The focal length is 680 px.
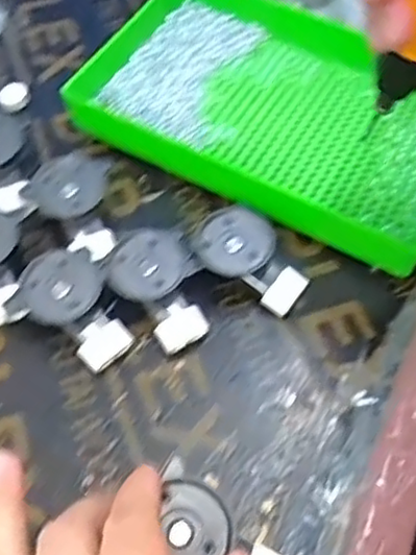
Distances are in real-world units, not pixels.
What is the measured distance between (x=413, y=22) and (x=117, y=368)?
0.752 feet

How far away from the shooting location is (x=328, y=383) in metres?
0.369

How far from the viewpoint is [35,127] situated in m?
0.468

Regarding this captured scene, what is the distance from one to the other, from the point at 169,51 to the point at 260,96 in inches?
2.90

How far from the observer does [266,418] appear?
0.361 m

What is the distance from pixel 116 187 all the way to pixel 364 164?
0.160 metres

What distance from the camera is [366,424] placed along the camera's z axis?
354mm

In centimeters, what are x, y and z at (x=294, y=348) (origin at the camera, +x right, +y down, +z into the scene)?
(4.8, 4.0, 37.9)

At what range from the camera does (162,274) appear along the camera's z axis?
0.378m

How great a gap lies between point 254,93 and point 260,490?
265mm

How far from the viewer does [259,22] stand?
19.25 inches

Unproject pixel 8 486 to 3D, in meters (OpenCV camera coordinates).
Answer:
(-0.073, 0.077, 0.255)

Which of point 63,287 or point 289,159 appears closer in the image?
point 63,287

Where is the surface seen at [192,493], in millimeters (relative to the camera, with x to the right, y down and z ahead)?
(-6, 89, 282)

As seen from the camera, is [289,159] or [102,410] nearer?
[102,410]

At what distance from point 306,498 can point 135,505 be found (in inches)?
4.79

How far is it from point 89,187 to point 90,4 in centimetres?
20.3

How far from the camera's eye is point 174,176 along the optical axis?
0.436m

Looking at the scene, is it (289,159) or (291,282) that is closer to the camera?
(291,282)

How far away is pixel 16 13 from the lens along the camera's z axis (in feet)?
1.751

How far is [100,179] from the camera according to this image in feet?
1.349
